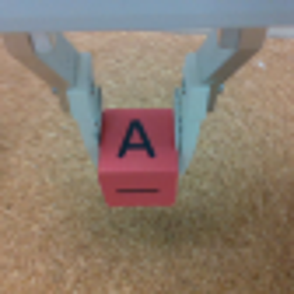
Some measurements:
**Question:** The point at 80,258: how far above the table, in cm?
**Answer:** 0.0

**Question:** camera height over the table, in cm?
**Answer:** 23.7

